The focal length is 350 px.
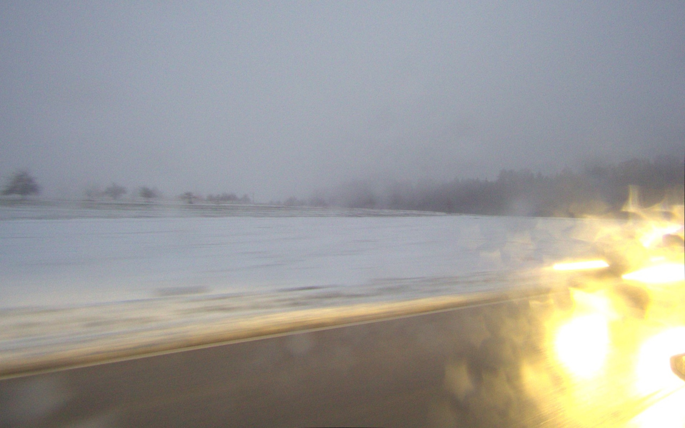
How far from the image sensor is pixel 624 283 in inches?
301

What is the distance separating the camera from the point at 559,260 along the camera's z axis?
1434 centimetres

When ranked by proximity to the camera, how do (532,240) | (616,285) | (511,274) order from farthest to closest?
(532,240) > (511,274) > (616,285)

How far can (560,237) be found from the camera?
21594mm

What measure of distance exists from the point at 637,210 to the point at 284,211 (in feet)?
136

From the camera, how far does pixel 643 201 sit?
7.59m

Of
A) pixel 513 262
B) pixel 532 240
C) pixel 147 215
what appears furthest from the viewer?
pixel 147 215

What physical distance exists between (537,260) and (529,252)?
3.86 ft

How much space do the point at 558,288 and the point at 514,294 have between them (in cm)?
134

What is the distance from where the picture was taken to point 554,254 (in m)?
15.4

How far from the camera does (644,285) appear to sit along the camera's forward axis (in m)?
7.38

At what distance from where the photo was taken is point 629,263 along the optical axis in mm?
7611

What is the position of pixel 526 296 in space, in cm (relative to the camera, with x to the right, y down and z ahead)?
(369, 157, 714)

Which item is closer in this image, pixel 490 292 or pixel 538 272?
pixel 490 292

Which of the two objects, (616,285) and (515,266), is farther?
(515,266)

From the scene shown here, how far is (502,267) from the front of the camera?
12.1 m

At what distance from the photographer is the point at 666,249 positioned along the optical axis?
7.31m

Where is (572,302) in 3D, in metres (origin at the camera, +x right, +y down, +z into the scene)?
(4.25, 1.55, 6.57)

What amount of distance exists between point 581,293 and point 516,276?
4106 millimetres

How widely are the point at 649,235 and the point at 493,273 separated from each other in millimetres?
4536

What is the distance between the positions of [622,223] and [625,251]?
1.96ft

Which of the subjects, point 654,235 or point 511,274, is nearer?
point 654,235

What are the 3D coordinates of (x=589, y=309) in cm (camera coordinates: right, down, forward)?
(555, 201, 796)
